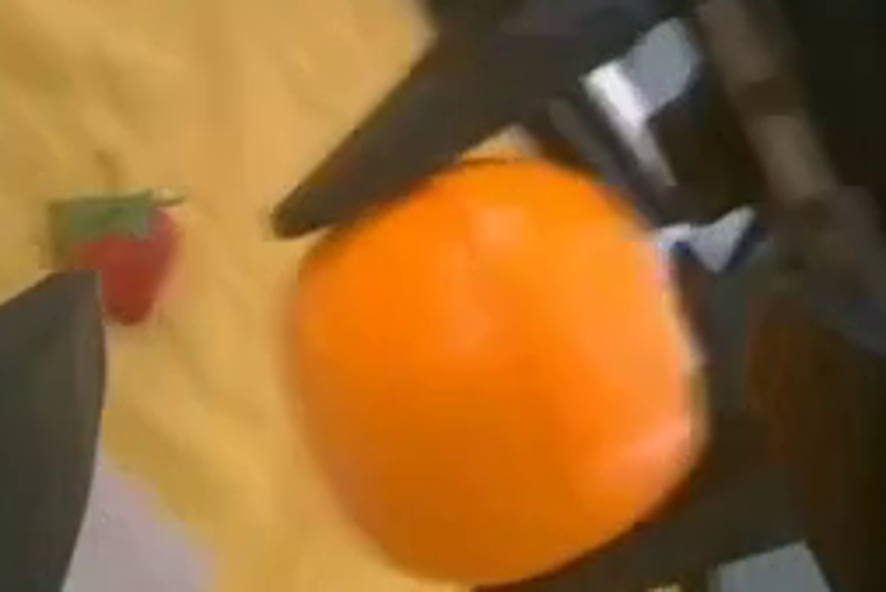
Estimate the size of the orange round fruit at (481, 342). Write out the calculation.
Actual size ~ 4.8 cm
Edges: (409, 197), (586, 551)
Apparent size = sqrt((586 - 409)**2 + (551 - 197)**2) = 396 px
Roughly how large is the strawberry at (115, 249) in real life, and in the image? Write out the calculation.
Actual size ~ 3.5 cm
Edges: (115, 197), (115, 320)
Apparent size = 320 - 197 = 123 px
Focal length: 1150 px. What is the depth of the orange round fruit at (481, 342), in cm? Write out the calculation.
Depth = focal length * actual size / apparent size = 1150 * 4.8 / 396 = 13.9 cm
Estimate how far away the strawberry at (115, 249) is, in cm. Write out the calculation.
Depth = focal length * actual size / apparent size = 1150 * 3.5 / 123 = 32.7 cm
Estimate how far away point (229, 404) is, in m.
0.356
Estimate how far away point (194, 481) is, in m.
0.331
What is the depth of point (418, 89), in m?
0.161
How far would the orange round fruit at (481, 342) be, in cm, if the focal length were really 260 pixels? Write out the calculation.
Depth = focal length * actual size / apparent size = 260 * 4.8 / 396 = 3.2 cm
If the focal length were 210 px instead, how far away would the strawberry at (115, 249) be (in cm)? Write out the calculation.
Depth = focal length * actual size / apparent size = 210 * 3.5 / 123 = 6.0 cm
